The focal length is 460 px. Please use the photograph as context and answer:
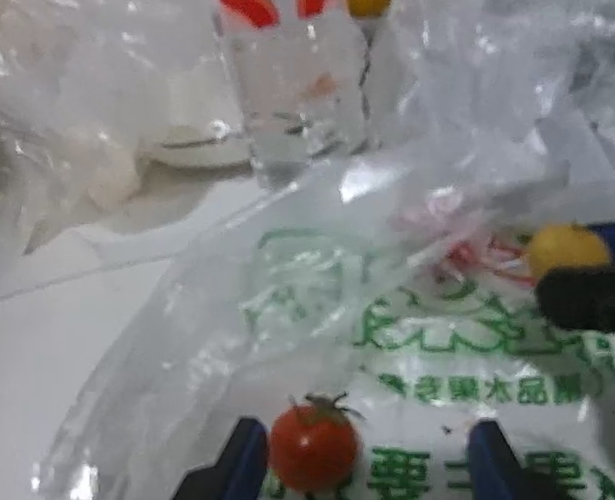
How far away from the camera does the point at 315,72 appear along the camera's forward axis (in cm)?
20.2

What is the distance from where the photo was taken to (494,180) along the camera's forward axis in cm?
13.6

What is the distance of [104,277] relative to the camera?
0.835 feet

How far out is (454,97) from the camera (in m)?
0.166

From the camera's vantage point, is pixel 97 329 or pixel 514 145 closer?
pixel 514 145

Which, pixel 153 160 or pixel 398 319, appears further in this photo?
pixel 153 160

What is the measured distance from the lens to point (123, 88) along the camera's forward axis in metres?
0.220

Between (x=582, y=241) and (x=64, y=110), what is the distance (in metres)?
0.231

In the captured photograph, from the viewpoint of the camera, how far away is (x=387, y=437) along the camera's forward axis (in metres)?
0.143

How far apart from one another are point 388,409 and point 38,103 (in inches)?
8.60

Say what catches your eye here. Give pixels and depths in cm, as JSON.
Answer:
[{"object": "red tomato", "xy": [312, 450], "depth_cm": 12.2}, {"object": "white bowl", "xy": [202, 150], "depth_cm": 29.0}]

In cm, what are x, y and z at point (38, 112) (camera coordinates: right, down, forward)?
(-13.8, -7.4, 20.2)

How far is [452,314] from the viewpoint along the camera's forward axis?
0.162 metres

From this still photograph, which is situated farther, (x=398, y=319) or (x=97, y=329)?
(x=97, y=329)

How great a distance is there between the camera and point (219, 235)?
14.7cm

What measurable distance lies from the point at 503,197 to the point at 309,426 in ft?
0.303

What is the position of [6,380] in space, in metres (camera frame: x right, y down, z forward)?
(-0.165, 0.062, 0.204)

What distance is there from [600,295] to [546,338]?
0.055 m
